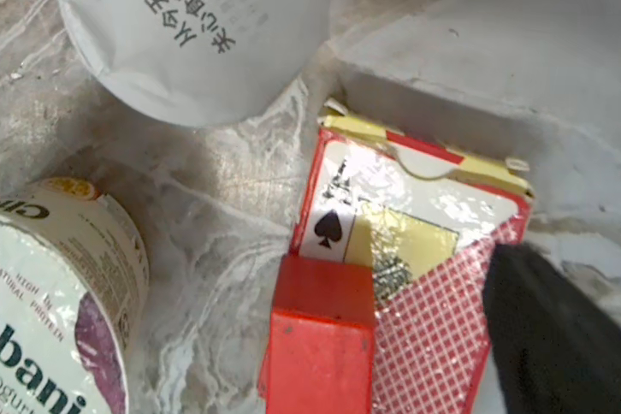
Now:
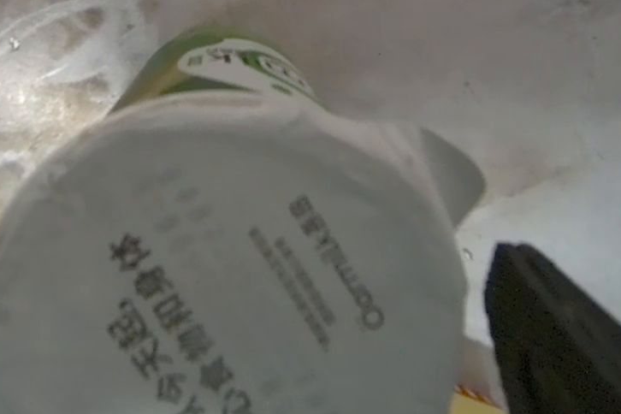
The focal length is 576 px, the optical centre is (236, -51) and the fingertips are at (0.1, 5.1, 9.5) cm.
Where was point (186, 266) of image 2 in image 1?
out of view
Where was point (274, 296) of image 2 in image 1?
out of view
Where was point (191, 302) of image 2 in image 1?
out of view
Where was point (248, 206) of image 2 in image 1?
out of view
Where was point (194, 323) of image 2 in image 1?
out of view
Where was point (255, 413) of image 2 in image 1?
[220, 25]
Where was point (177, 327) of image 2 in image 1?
out of view
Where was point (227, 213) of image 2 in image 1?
out of view
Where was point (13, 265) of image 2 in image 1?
out of view
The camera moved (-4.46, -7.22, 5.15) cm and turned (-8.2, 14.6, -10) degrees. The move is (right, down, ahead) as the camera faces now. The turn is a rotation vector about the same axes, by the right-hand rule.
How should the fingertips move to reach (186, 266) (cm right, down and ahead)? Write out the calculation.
In image 1: out of view, so can't triangulate
Depth by eye: about 8.0 cm
Right of the camera: about -0.7 cm
Down from the camera: about 4.1 cm
From the fingertips = (right, down, depth) - fingertips = (-0.7, 4.1, 8.0) - (0.1, 5.1, 9.5) = (-0.8, -1.0, -1.5) cm
Between the fingers? maybe
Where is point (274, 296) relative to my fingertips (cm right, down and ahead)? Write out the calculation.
In image 1: out of view, so can't triangulate
Depth by eye: about 8.2 cm
Right of the camera: about 0.5 cm
Down from the camera: about 4.6 cm
From the fingertips = (right, down, depth) - fingertips = (0.5, 4.6, 8.2) - (0.1, 5.1, 9.5) = (0.4, -0.5, -1.3) cm
Between the fingers? maybe
